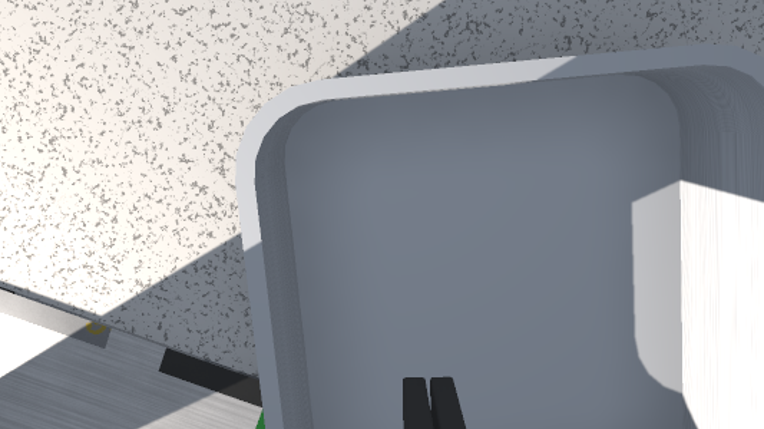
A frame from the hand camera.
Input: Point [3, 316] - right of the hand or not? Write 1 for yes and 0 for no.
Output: 0
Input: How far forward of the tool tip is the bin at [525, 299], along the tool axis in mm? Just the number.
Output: 134
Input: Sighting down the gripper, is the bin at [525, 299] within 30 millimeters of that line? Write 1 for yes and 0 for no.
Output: 0
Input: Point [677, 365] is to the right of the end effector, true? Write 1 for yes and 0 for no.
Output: 1
